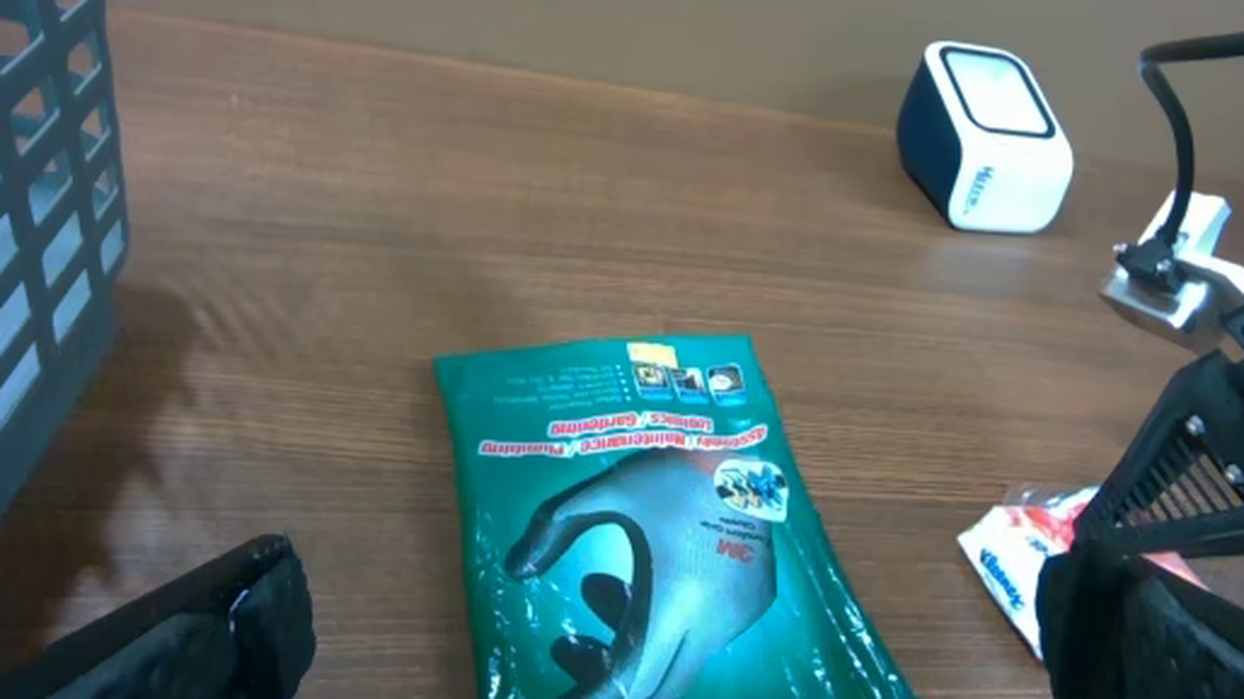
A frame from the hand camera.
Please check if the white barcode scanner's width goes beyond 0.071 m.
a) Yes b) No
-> a
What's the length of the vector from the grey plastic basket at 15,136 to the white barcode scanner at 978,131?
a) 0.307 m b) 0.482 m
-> b
